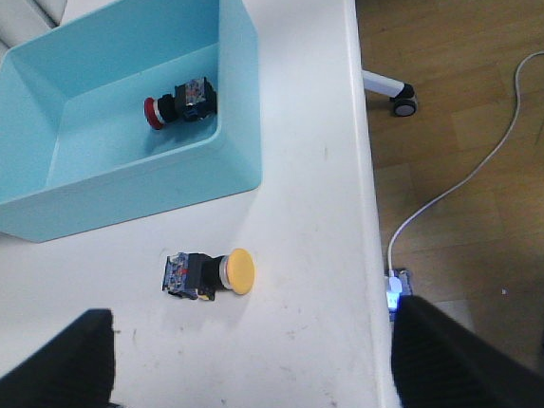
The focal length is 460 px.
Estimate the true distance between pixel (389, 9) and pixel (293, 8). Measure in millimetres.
approx. 1156 mm
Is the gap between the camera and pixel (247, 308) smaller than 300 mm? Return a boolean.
false
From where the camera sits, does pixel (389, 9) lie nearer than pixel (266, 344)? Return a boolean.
false
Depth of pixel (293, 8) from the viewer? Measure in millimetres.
approx. 542 mm
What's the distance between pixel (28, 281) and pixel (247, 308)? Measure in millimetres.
approx. 277 mm
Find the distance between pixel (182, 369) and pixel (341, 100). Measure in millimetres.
approx. 288 mm
